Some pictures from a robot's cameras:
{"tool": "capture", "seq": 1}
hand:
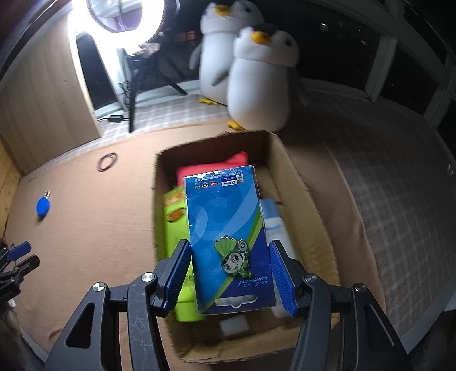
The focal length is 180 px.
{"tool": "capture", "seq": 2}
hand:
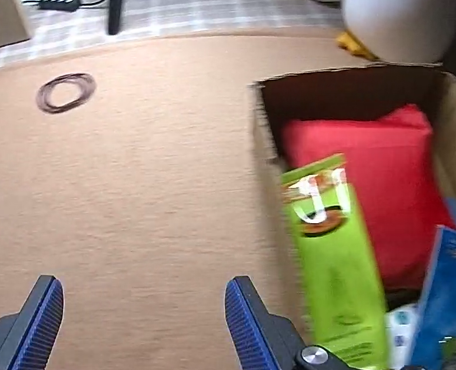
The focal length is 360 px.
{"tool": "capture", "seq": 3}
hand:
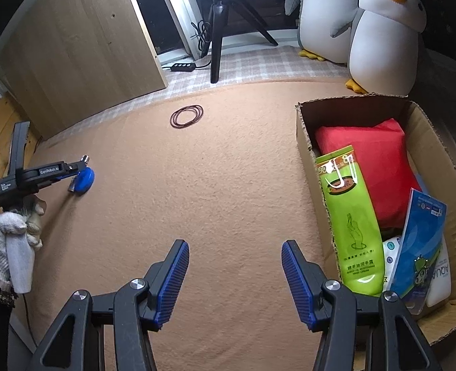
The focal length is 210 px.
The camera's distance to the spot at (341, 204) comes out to 6.1 inches.
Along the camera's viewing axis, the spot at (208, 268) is 8.1 inches out.
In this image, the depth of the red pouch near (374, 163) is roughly 6.1 inches.
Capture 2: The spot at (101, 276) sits 9.0 inches from the camera.
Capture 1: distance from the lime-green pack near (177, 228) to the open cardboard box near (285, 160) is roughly 6.1 inches
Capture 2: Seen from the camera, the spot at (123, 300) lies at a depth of 8.7 inches.
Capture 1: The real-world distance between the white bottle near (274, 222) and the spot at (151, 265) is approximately 6.7 inches.
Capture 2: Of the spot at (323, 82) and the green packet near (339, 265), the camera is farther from the spot at (323, 82).
